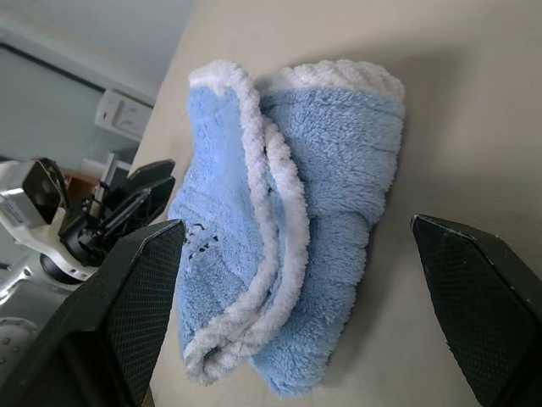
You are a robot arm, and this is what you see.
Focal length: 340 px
Give the depth of the spot at pixel (247, 197) relative to the camera. In millimeters, please. Roughly is fine. Leave out the unit.
113

What depth would a depth sensor at the camera report for the spot at pixel (523, 215)? In millimeters, please. Roughly is fine. Leave out the unit.
82

Distance of the spot at pixel (449, 337) from the lens? In millimeters, please. Roughly is fine. Leave out the unit.
79

Quick one: depth of the spot at pixel (196, 344)? In millimeters, please. Roughly is fine. Leave out the unit.
101

Estimate depth: the spot at pixel (345, 86). In millimeters, please. Roughly is fine. Leave out the unit.
97

What is the depth value of the spot at pixel (262, 265)? In millimeters, please. Roughly is fine. Leave out the unit.
97

